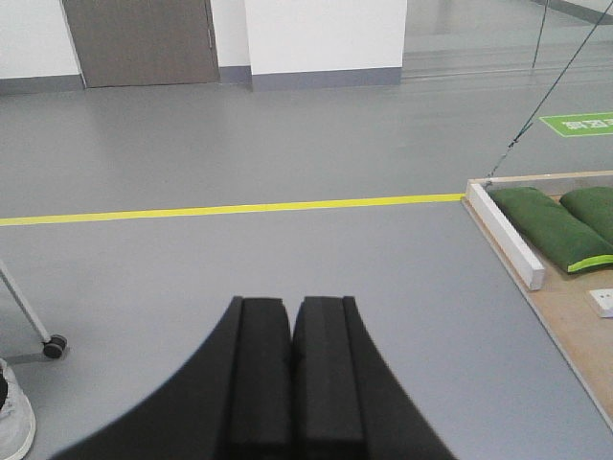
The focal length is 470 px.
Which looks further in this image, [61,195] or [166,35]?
[166,35]

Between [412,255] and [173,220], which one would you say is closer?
[412,255]

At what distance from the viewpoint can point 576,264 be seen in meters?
1.370

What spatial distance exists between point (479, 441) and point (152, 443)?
3.680 feet

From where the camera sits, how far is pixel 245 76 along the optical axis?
3.272 metres

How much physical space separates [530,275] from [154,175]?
62.39 inches

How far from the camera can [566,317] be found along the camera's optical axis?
1.265m

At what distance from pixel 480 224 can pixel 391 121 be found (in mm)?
1024

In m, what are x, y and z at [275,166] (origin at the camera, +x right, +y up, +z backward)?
(-0.085, 0.201, -2.174)

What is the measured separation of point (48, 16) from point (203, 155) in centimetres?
171.8

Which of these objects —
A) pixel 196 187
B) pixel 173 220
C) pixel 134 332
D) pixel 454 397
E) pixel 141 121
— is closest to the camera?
pixel 454 397

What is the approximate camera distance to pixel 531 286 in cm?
135.3

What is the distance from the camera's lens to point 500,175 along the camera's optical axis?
200.6 centimetres

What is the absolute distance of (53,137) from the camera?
8.645ft

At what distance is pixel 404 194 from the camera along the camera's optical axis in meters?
1.902

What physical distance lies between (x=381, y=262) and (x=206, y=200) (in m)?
0.798

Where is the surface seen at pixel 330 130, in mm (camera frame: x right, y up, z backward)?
(195, 416, -2483)

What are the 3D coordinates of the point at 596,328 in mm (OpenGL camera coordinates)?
(782, -306, -1229)

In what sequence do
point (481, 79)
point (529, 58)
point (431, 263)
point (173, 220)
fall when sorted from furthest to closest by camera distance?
point (529, 58) > point (481, 79) > point (173, 220) > point (431, 263)

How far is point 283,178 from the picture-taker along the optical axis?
2.069 metres

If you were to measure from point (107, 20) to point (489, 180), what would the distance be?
8.603ft

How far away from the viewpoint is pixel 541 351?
3.927 ft

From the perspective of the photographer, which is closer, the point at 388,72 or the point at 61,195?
the point at 61,195
